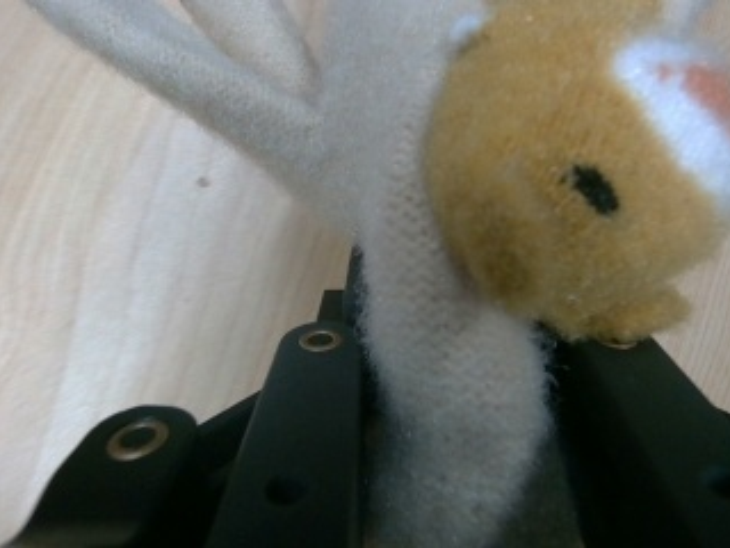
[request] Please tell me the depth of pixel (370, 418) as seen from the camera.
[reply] 3.0in
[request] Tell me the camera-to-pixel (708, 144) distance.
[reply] 2.3in
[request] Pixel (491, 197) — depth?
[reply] 2.5in
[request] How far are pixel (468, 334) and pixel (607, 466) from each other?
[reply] 1.0in
